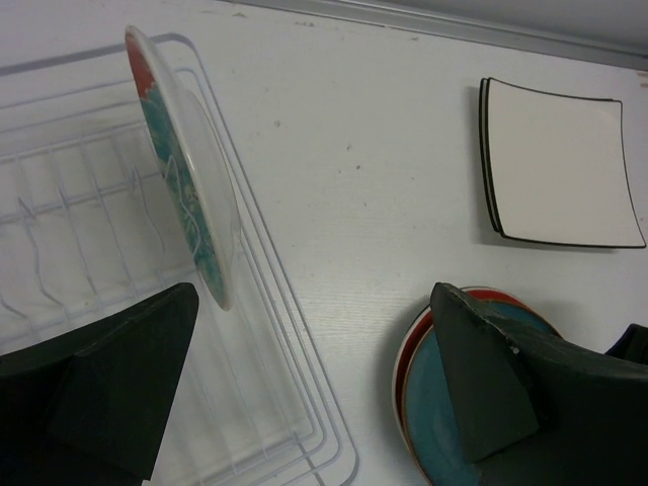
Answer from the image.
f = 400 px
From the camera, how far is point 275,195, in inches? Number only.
17.3

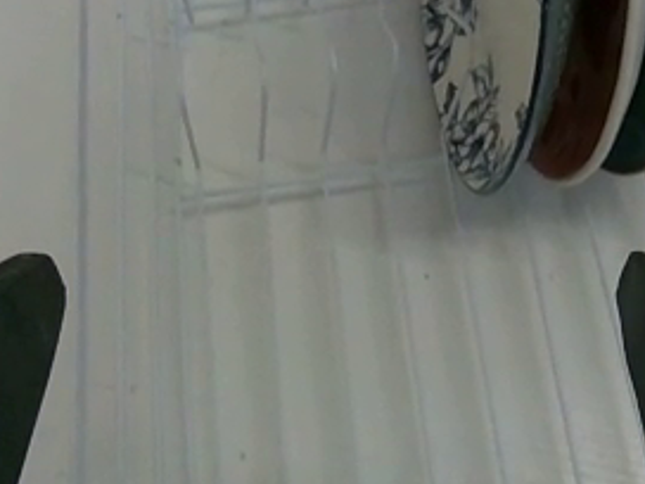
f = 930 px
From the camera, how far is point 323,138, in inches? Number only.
18.5

